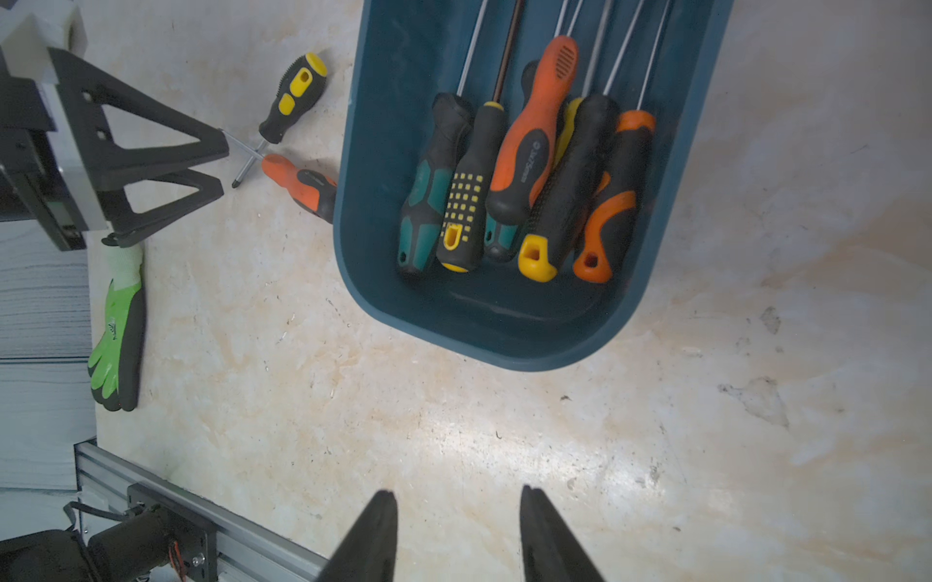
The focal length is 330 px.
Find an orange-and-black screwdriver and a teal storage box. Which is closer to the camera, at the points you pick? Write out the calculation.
Orange-and-black screwdriver: pixel (609, 225), depth ~ 16.1 cm
Teal storage box: pixel (512, 322), depth ~ 19.9 cm
Comparison: 16.1 < 19.9
Closer: orange-and-black screwdriver
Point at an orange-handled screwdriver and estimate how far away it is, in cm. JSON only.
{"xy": [529, 146], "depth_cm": 15.1}
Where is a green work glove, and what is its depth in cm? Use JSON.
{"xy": [114, 360], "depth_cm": 43.5}
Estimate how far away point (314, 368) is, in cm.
29.7
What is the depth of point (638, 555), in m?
0.187
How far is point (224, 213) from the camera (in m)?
0.346
